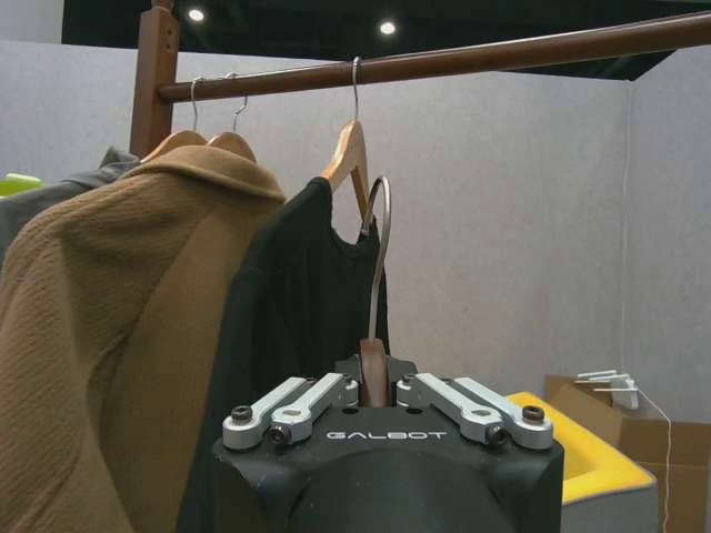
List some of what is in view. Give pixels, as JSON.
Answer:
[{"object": "wooden hanger", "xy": [372, 372]}]

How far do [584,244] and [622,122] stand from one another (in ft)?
1.986

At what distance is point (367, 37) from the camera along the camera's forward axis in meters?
5.086

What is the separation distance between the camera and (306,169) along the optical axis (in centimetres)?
202.3

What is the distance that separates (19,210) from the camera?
1.266 feet

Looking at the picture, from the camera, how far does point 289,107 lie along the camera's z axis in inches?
79.56

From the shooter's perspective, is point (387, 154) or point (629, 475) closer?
point (629, 475)

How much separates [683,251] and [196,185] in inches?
73.38

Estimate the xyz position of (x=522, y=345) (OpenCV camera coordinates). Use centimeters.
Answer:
(79.5, 35.2, 201.4)

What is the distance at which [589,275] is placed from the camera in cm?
200.6

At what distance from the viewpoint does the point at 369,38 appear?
508.6 centimetres

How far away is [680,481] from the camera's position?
145.2 cm

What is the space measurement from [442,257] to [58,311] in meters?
1.829

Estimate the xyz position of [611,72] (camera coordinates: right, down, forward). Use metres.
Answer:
(2.605, -1.982, 4.323)

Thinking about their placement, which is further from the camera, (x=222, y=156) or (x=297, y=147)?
(x=297, y=147)

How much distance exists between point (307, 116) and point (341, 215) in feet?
1.620

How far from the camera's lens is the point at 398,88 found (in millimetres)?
1878

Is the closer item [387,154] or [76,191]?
[76,191]
